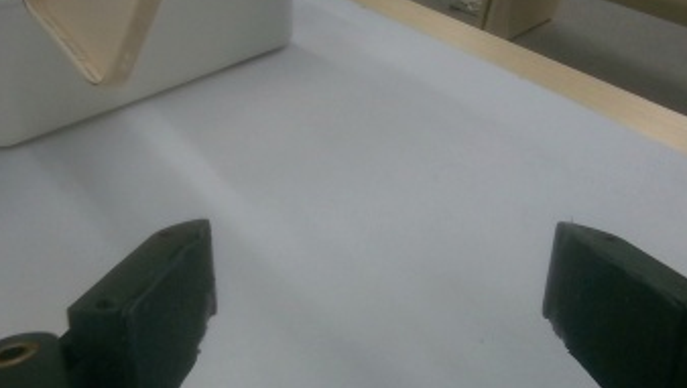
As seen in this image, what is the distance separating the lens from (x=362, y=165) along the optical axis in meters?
0.30

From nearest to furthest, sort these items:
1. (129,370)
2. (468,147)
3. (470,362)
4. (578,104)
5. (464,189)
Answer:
(129,370) → (470,362) → (464,189) → (468,147) → (578,104)

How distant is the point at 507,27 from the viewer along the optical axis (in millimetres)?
1909

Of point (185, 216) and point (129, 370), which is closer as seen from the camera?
point (129, 370)

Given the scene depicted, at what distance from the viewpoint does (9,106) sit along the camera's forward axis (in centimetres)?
28.7

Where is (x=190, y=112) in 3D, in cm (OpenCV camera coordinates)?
(-11.8, -6.2, 34.2)

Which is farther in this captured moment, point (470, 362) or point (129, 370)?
point (470, 362)

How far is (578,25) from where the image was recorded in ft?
7.02

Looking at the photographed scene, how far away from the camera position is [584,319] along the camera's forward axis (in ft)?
0.28

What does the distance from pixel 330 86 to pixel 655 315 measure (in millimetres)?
331

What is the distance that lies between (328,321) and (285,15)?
0.29 m

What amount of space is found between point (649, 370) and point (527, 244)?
19.8cm

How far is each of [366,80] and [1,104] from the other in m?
0.26

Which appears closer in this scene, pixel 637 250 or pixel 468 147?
pixel 637 250

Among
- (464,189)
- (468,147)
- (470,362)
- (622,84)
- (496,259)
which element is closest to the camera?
(470,362)

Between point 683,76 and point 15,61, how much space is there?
2.24 m

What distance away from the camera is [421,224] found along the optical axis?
10.53 inches

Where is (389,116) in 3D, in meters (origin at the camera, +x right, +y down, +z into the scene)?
(0.035, -0.060, 0.346)

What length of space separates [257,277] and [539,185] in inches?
7.61

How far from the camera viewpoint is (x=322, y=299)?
229 millimetres

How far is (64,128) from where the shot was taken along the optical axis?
32.4 cm

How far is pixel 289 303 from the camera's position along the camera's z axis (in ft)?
0.74

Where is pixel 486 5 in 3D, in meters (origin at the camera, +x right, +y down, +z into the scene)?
(0.557, -0.733, 1.745)
